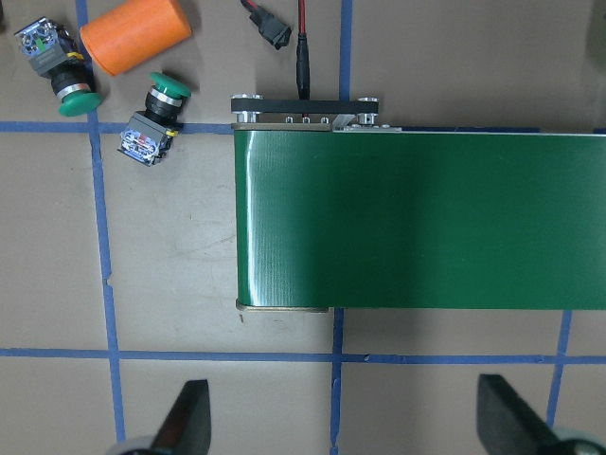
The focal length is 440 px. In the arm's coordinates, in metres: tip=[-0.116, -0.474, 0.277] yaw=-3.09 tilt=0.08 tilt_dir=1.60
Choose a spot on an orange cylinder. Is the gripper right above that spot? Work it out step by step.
Orange cylinder: at (137, 28)
Spot straight below the gripper: (322, 249)
Offset right in the image: about -0.150 m
Offset up in the image: about 0.184 m
Image right, in the arm's axes = (cos(yaw), sin(yaw)) = (cos(-3.09), sin(-3.09)) = (-0.999, -0.052)
Image up, in the arm's axes = (-sin(yaw), cos(yaw)) = (0.052, -0.999)
Move = offset right * image right + offset up * image up = -0.150 * (-0.999, -0.052) + 0.184 * (0.052, -0.999) = (0.159, -0.176) m
Target = tip + move = (-0.116, -0.474) + (0.159, -0.176) = (0.043, -0.650) m
Distance to move = sqrt(0.159^2 + (-0.176)^2) = 0.237 m
Lined up (within 0.02 m)? 0.237 >= 0.02, so no
